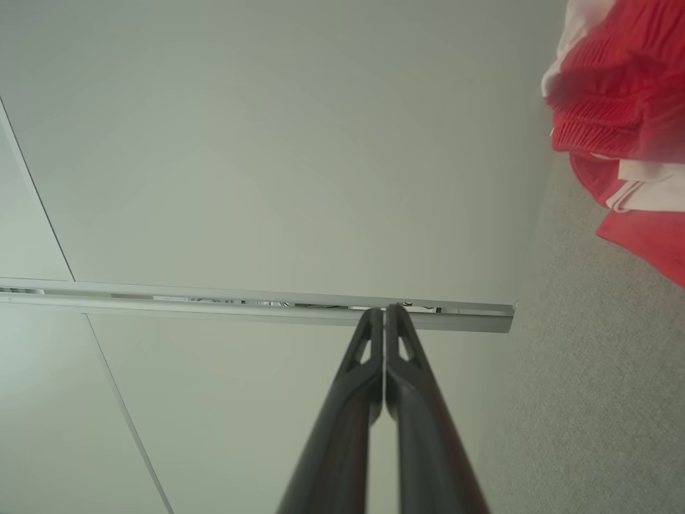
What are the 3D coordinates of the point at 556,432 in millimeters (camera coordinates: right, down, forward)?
(176, 146, 268)

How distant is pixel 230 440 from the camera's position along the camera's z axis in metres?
0.865

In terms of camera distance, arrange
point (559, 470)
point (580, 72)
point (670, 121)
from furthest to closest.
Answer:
point (559, 470), point (580, 72), point (670, 121)

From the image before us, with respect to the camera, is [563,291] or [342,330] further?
[342,330]

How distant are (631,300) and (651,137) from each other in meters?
0.111

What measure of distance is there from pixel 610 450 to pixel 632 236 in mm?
134

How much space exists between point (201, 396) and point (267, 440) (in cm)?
19.2

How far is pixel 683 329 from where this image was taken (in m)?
0.146

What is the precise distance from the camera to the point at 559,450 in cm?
26.0

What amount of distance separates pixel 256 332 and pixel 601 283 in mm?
623

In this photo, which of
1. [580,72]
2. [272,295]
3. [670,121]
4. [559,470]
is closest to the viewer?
[670,121]

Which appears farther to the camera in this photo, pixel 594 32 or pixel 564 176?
pixel 564 176

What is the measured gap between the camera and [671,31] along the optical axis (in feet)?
0.298

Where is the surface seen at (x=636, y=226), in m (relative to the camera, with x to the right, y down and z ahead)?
(0.153, -0.016, 0.165)

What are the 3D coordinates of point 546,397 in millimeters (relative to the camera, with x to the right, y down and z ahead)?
(182, 127, 293)

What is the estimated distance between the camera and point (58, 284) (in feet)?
2.380

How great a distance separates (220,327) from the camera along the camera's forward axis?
2.368 feet

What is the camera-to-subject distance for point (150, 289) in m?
0.707

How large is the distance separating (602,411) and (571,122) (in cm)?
18.0

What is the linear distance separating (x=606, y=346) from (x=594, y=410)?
47 millimetres

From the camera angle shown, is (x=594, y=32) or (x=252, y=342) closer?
(x=594, y=32)

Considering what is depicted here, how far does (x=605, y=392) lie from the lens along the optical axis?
204mm

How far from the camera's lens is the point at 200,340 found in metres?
0.742
